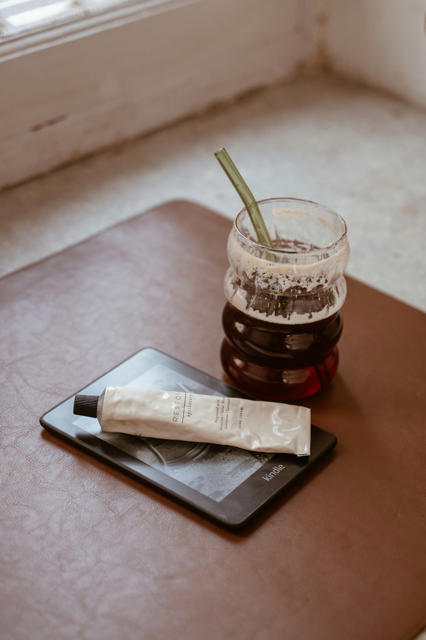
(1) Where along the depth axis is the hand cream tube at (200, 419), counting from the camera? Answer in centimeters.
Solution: ~63.3 centimeters
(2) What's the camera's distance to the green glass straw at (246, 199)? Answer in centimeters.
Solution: ~64.6 centimeters
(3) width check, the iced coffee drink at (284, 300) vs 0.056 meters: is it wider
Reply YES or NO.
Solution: YES
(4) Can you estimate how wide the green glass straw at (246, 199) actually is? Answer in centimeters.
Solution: ~0.7 centimeters
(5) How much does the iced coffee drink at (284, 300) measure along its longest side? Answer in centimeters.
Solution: ~12.4 centimeters
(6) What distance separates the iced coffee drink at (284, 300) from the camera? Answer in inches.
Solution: ~25.0 inches
